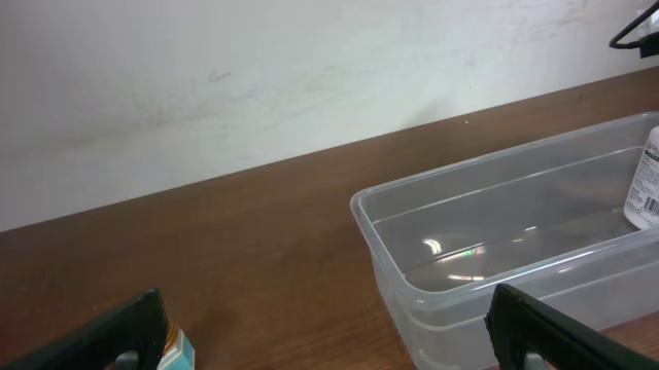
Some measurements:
- How far in front of the end effector tip, along its axis, is the box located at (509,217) in inches? Reply in plain English.
- Measured along the approach axis, the fingertips are short of the box by 8.7 in.
- Left/right offset of the box with respect to the end effector in inches? Reply in plain English.
- For the fingers to line up with the box, the hand should shift 7.2 in to the right.
- Is the gap between the fingertips and the white bottle smaller than 35 in?
- yes
